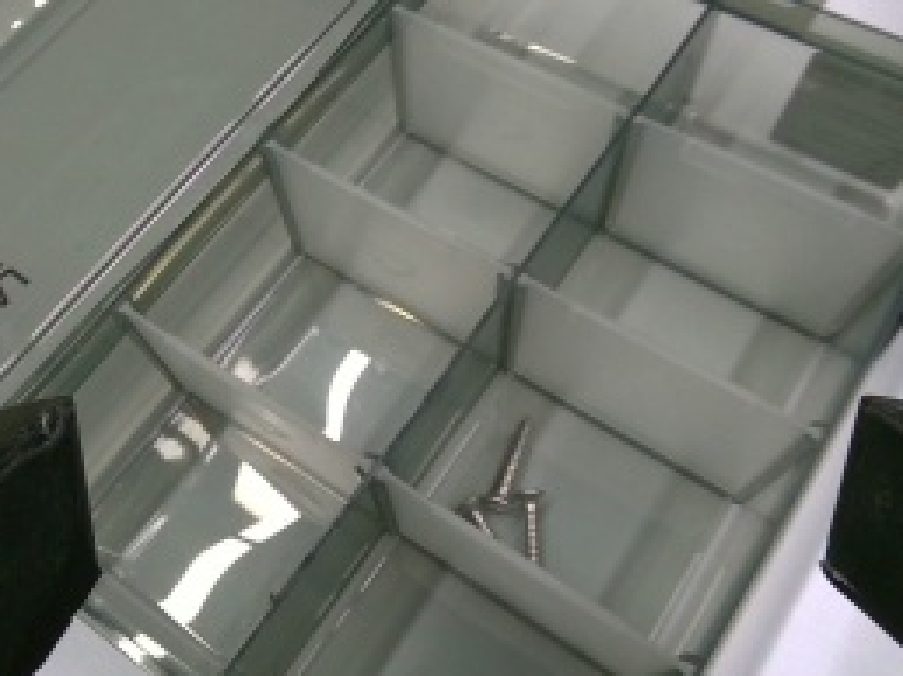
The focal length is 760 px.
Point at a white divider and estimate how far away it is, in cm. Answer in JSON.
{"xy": [684, 411], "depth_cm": 15.3}
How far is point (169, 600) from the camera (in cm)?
17.2
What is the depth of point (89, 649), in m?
0.17
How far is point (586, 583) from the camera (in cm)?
16.7
